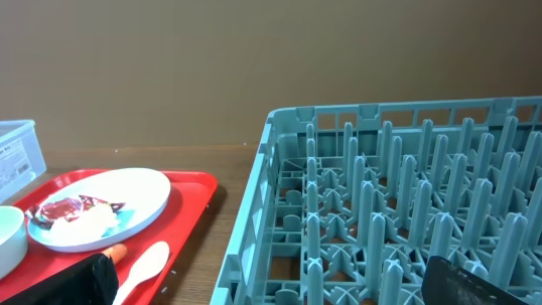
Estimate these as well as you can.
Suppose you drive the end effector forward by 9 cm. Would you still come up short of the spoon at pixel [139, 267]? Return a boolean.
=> true
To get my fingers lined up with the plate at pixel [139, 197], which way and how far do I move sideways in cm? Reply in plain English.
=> 18.8 cm to the left.
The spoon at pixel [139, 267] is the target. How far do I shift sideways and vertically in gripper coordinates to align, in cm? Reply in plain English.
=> Move the gripper 13.7 cm to the left and 18.6 cm down.
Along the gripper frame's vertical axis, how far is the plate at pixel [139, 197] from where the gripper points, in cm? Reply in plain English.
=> Move 18.8 cm down.
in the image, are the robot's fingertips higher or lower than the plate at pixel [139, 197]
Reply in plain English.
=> The robot's fingertips are lower in the image.
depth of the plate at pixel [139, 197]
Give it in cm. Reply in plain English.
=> That's 47.4 cm.
